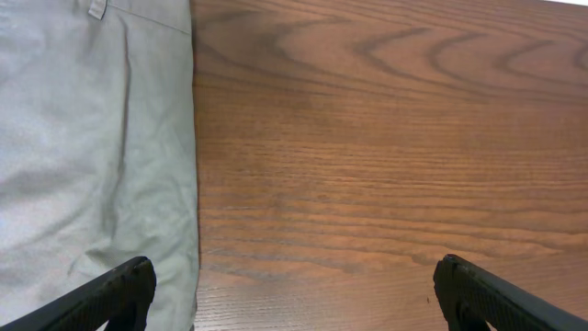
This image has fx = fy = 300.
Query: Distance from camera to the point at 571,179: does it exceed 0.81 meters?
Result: no
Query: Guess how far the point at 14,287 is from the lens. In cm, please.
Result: Looks like 20.8 centimeters.
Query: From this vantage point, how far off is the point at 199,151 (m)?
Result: 0.295 meters, roughly.
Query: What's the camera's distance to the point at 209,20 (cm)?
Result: Depth: 32.0 centimeters.
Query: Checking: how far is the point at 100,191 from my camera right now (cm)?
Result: 23.5 centimeters or so.
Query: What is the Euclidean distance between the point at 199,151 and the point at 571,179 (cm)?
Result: Looks like 46.8 centimeters.
